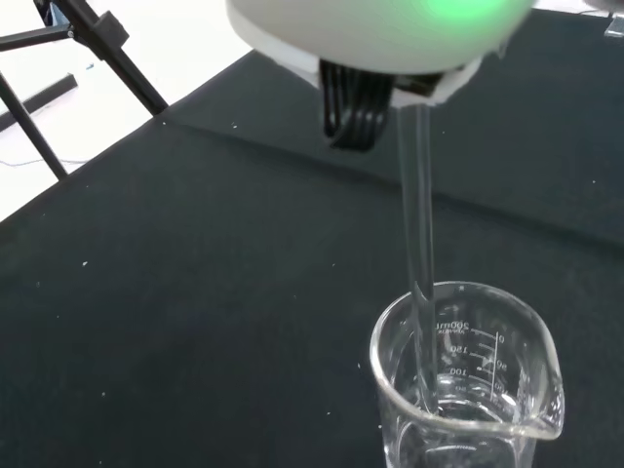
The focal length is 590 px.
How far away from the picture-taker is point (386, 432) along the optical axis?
0.24 meters

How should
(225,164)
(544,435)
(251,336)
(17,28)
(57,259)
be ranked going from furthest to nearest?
(17,28), (225,164), (57,259), (251,336), (544,435)

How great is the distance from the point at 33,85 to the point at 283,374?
2.29m

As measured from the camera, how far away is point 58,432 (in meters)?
0.34

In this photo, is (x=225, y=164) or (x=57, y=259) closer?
(x=57, y=259)

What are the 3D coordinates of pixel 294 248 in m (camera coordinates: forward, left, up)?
(0.421, 0.014, -0.009)

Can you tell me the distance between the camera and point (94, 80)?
2417 mm

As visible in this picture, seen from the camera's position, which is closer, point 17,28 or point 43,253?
point 43,253

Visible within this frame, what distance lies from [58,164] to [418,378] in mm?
925

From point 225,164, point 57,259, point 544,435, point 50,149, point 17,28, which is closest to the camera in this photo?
point 544,435

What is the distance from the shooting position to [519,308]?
23.4cm

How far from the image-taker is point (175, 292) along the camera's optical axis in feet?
1.32

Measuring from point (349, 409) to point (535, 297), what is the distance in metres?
0.13

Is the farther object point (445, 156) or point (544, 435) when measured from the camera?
point (445, 156)

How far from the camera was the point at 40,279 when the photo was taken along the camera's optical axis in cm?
43.2

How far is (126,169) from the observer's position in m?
0.53

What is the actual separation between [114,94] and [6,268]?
2.01 meters

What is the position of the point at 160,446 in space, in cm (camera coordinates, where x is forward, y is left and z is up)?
(32.0, 8.2, -11.3)

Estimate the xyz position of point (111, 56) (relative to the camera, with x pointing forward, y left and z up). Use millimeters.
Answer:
(575, 195, 172)

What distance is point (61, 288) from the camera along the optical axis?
0.42 m

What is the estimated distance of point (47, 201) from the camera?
505mm

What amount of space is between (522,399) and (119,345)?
0.24m

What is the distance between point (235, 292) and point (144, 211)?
12.9 centimetres
